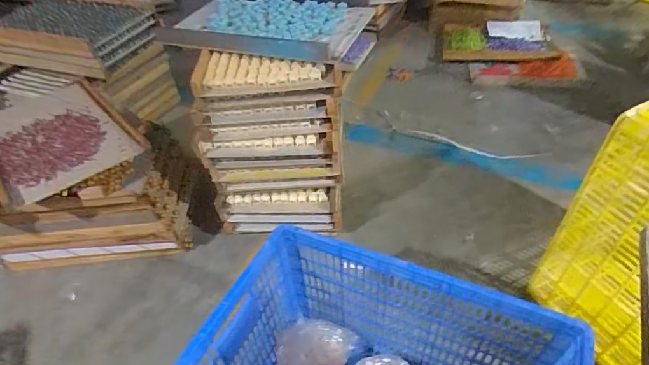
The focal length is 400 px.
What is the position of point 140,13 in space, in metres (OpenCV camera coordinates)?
(-0.663, -0.607, 1.511)

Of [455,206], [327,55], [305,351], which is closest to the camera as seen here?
[305,351]

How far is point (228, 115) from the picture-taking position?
111.3 cm

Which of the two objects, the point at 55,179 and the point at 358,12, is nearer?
the point at 55,179

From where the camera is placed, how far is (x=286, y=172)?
3.980ft

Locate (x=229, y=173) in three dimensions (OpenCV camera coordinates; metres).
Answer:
(-0.282, -0.025, 1.208)

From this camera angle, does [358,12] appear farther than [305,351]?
Yes

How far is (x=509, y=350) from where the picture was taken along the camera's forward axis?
0.847 meters

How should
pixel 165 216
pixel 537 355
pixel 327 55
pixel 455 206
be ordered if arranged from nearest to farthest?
pixel 537 355 < pixel 327 55 < pixel 165 216 < pixel 455 206

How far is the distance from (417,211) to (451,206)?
127 mm

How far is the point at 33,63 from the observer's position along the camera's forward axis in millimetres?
1471

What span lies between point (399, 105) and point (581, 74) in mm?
917

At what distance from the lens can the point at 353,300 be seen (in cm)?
99.7

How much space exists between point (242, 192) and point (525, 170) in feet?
3.511

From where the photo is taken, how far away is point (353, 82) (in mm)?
2031

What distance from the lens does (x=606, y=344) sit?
984 mm

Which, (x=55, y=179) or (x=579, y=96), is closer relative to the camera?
(x=55, y=179)

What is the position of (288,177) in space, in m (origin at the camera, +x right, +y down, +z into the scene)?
(-0.108, -0.014, 1.224)

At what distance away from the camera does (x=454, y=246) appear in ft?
4.313

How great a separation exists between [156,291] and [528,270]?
1143 millimetres

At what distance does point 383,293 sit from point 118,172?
32.66 inches

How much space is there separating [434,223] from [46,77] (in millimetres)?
1467

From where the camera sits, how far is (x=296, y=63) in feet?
3.574
